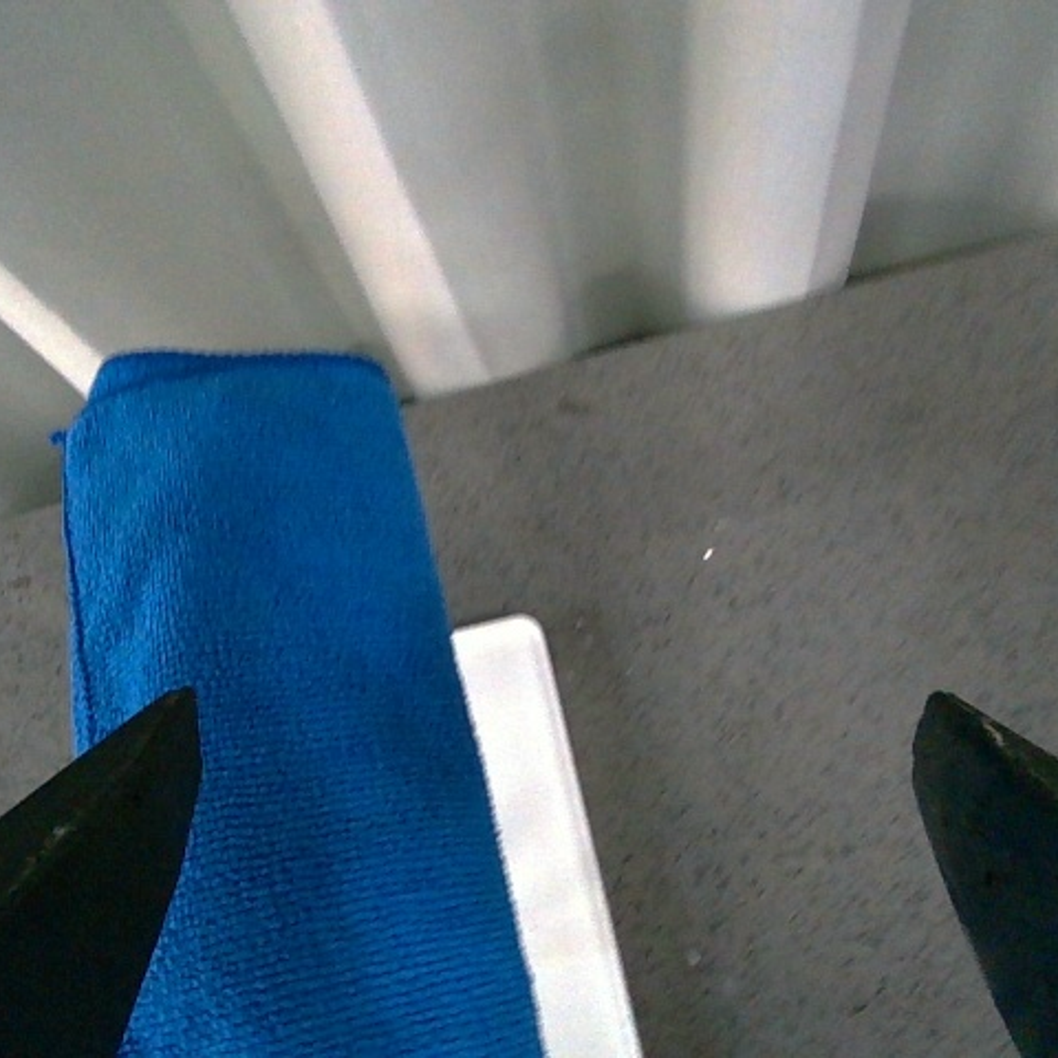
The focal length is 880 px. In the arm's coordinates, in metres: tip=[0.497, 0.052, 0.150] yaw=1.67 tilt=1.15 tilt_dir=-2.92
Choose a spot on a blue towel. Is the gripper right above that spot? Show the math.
Blue towel: pixel (250, 556)
Where the gripper would land: (664, 1008)
Error right in the image ≈ -0.081 m
Error up in the image ≈ 0.079 m
Image right, in the arm's axes = (cos(yaw), sin(yaw)) = (cos(1.67), sin(1.67)) = (-0.099, 0.995)
Image up, in the arm's axes = (-sin(yaw), cos(yaw)) = (-0.995, -0.099)
Move = error right × image right + error up × image up = -0.081 × (-0.099, 0.995) + 0.079 × (-0.995, -0.099) = (-0.071, -0.088) m
Goal = tip + move = (0.497, 0.052) + (-0.071, -0.088) = (0.426, -0.036) m
Distance to move = √((-0.071)² + (-0.088)²) = 0.113 m
Lined up (within 0.02 m)? 0.113 ≥ 0.02, so no
